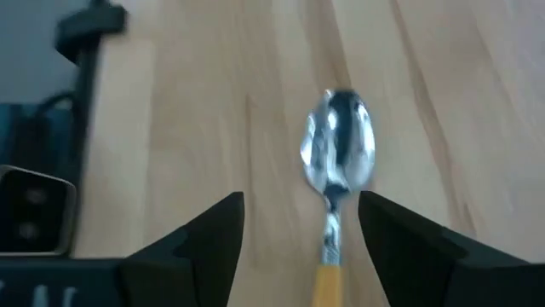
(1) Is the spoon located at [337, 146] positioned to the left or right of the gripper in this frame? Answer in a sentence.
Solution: To grasp the spoon located at [337, 146], the jaws have to slide right.
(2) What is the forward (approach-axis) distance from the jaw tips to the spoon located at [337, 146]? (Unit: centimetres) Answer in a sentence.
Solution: Looking down the gripper's axis, the fingertips are behind the spoon located at [337, 146] by 4.7 cm.
